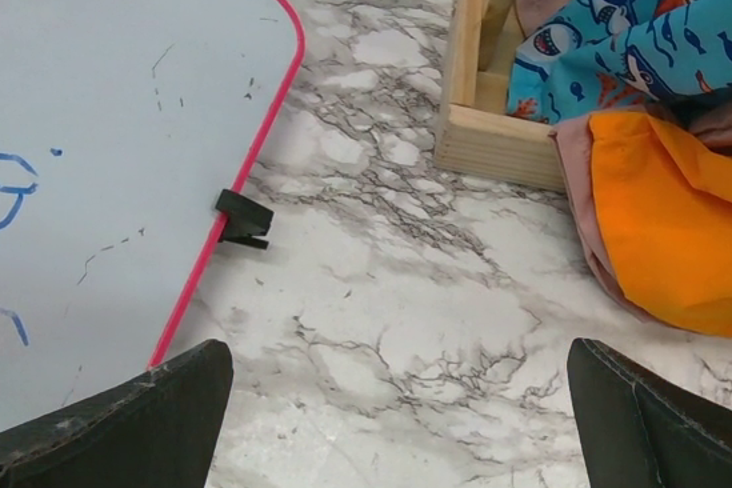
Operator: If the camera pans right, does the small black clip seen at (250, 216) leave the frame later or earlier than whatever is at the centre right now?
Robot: earlier
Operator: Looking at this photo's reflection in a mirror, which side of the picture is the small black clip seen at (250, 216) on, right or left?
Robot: right
